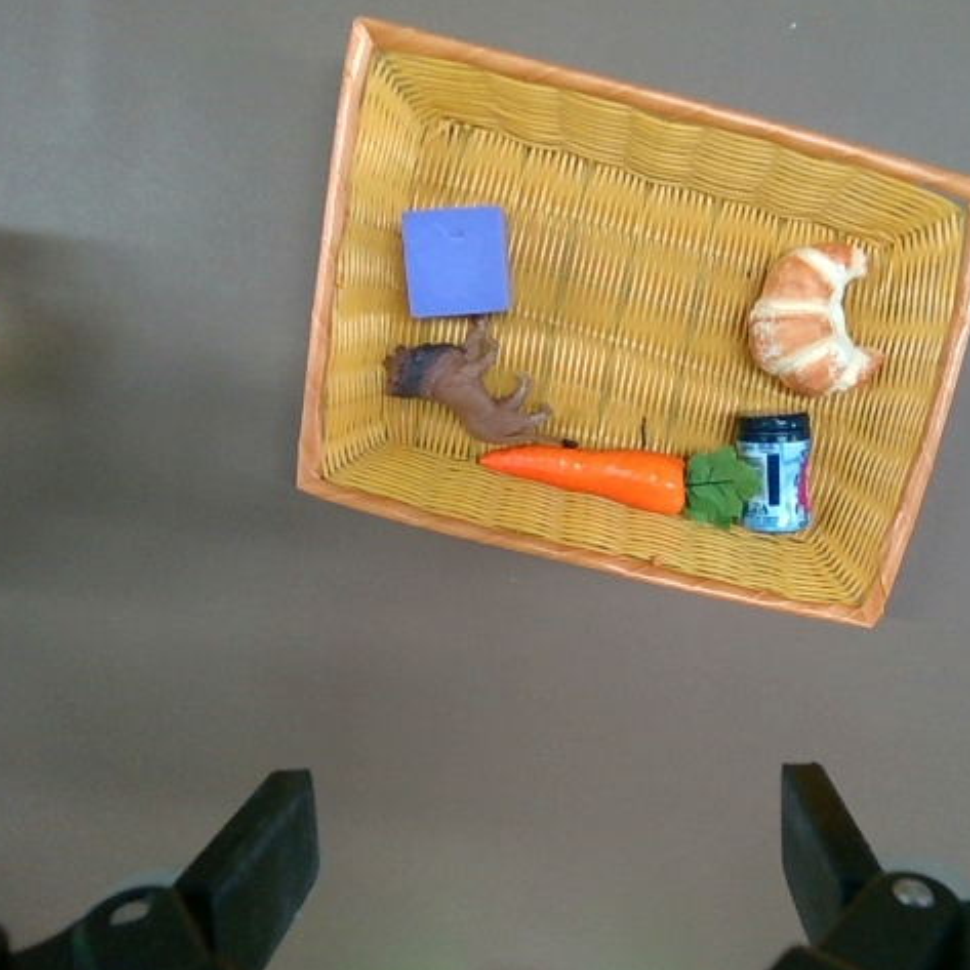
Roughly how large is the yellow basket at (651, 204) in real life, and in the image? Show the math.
Real size ~ 39.1 cm
Edges: (323, 254), (945, 413)
Apparent size = sqrt((945 - 323)**2 + (413 - 254)**2) = 642 px
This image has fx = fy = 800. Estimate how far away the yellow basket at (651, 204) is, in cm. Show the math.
Depth = focal length * real size / apparent size = 800 * 39.1 / 642 = 48.7 cm
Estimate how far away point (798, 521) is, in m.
0.523
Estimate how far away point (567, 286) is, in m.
0.536
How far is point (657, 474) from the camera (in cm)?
53.3
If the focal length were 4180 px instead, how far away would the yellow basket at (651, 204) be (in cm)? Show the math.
Depth = focal length * real size / apparent size = 4180 * 39.1 / 642 = 254.6 cm
